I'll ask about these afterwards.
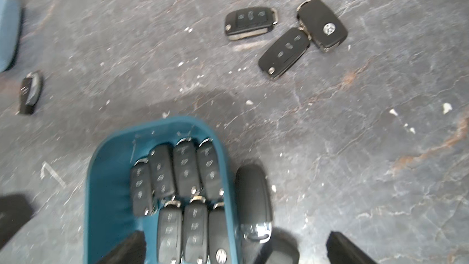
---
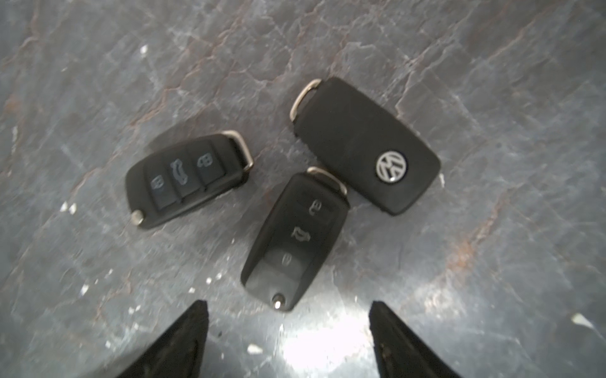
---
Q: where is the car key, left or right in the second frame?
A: Left
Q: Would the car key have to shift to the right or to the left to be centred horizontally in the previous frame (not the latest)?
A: Left
